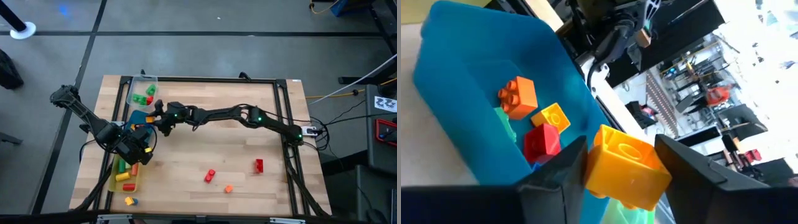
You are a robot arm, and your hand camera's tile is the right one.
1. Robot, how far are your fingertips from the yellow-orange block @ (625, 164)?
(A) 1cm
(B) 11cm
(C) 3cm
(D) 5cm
(C) 3cm
